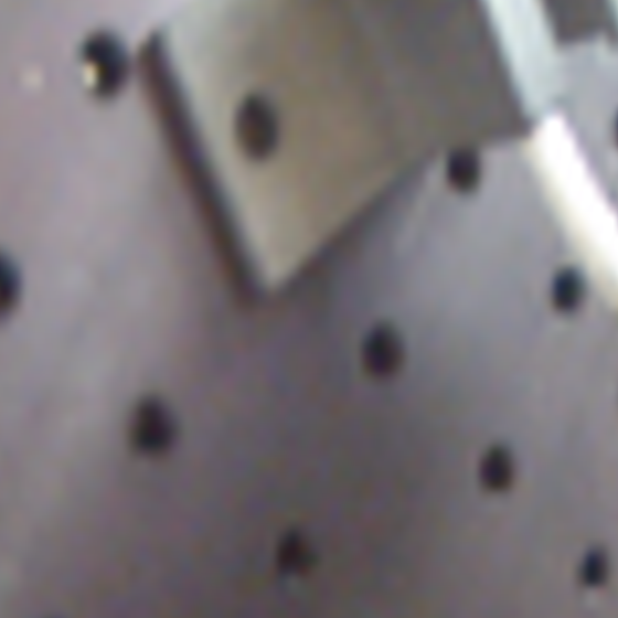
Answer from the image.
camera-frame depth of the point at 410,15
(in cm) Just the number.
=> 14.4
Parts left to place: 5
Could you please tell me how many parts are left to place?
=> There are 5 parts left to place.
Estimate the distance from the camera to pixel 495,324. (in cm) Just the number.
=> 16.8
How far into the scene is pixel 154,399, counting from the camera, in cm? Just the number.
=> 14.5
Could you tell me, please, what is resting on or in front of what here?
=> Flat plate over the holed surface
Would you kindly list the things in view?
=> Surface with holes, angular plate, bright strip
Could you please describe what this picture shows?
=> A blurry close-up shows a grey surface dotted with dark round holes, with a flat greyish-beige plate at the top and a bright strip at the upper right.
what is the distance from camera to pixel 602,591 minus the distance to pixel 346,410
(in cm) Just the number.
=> 2.6
